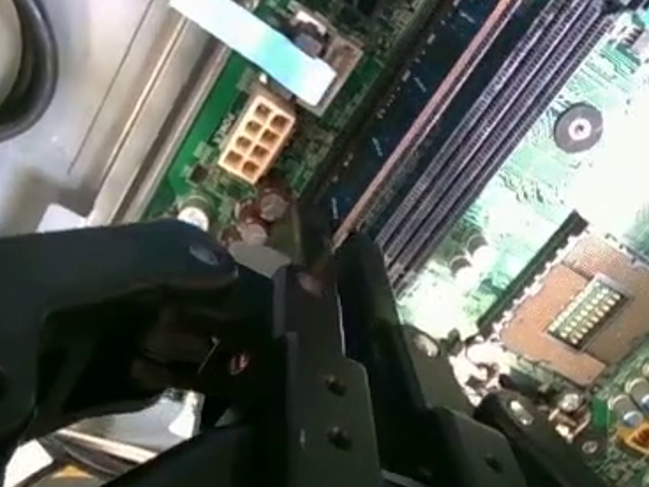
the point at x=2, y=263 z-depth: 8.3 centimetres.
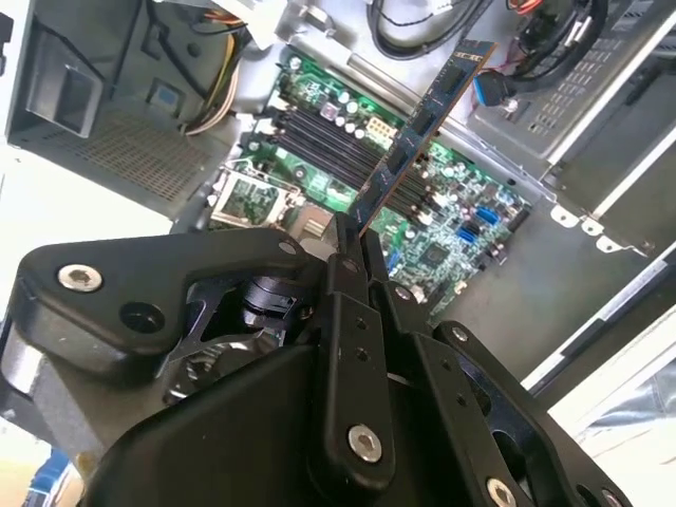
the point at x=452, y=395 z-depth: 8.1 centimetres.
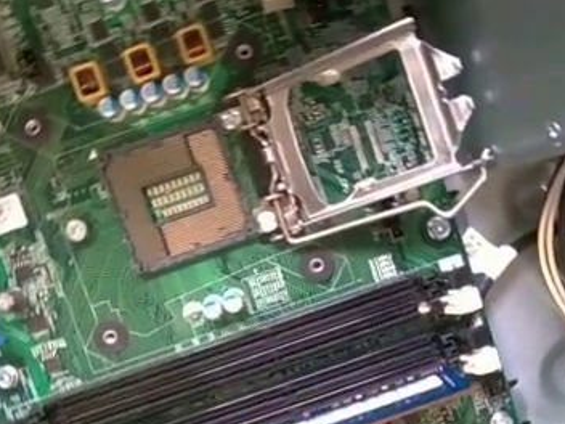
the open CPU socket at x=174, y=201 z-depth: 21.5 centimetres.
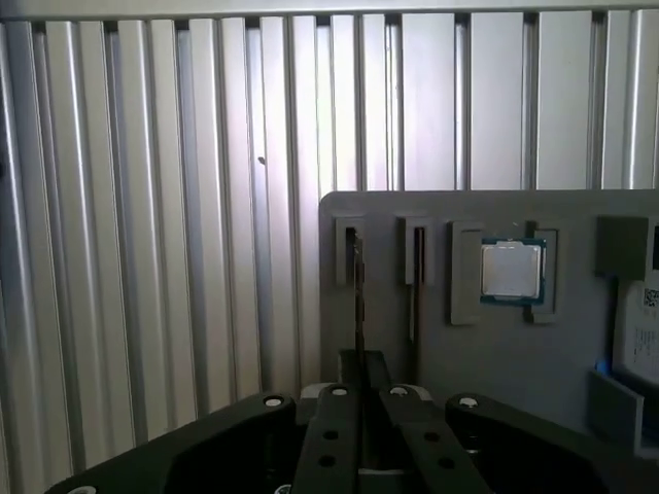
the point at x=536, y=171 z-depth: 23.5 centimetres.
